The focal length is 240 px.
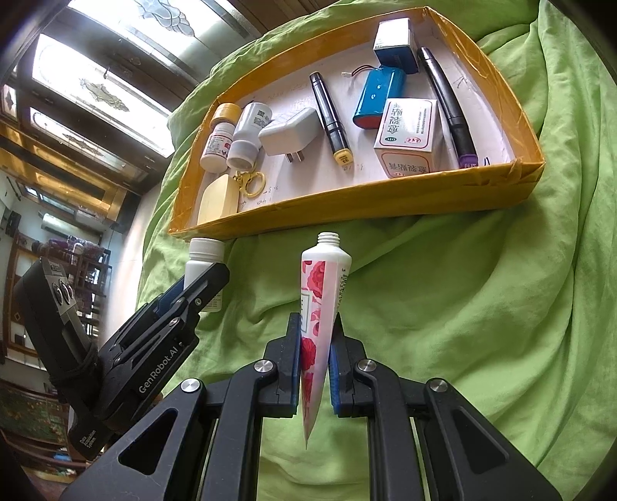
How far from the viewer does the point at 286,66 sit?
22.4 cm

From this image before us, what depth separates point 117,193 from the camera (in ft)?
6.284

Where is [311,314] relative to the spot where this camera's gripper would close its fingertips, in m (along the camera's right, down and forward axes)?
(-0.001, -0.015, -0.034)

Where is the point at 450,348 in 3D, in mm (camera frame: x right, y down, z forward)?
(71, 45, 99)

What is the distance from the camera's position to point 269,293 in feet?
0.588

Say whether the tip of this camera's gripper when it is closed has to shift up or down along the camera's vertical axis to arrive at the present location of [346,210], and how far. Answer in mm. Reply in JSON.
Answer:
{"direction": "up", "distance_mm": 65}

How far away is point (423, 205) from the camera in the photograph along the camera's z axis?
11.5 centimetres

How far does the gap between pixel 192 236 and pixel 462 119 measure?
0.803 feet

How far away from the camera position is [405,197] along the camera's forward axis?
0.366 feet

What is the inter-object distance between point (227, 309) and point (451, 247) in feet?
0.607

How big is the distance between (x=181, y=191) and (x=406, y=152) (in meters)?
0.238

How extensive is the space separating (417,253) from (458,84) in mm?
149

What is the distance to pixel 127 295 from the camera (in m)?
1.687

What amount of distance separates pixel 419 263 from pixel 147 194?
270.1cm

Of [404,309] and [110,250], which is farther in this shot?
[110,250]

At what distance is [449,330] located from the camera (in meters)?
0.101

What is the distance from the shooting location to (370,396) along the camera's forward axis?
0.216ft

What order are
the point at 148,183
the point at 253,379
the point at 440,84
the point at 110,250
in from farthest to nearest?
1. the point at 110,250
2. the point at 148,183
3. the point at 440,84
4. the point at 253,379

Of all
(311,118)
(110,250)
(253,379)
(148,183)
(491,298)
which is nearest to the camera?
(253,379)

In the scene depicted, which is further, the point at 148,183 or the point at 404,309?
the point at 148,183

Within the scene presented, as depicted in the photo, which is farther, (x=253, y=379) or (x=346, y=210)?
(x=346, y=210)

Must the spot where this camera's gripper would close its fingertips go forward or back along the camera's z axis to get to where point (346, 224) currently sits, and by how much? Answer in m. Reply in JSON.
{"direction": "forward", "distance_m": 0.029}

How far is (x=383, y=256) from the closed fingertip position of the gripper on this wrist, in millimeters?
60

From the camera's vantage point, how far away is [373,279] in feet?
0.474

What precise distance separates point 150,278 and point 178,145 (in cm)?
25.0

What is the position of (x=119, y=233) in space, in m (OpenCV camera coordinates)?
(-2.500, -0.354, 2.357)

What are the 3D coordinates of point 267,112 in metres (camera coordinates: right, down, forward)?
(-0.047, -0.160, 0.217)
